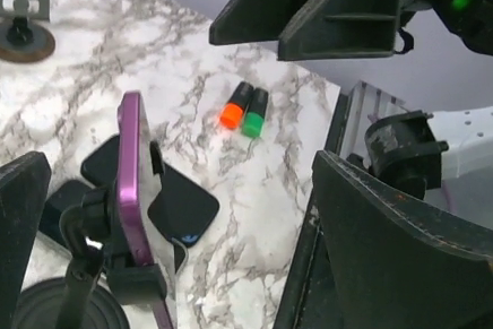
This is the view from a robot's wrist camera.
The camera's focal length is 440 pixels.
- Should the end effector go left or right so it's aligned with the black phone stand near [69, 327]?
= left
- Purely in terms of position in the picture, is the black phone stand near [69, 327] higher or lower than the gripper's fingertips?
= lower
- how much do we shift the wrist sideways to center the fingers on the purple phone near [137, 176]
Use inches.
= 0.7 to the left
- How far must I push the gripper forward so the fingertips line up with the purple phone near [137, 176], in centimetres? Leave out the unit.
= 0.8
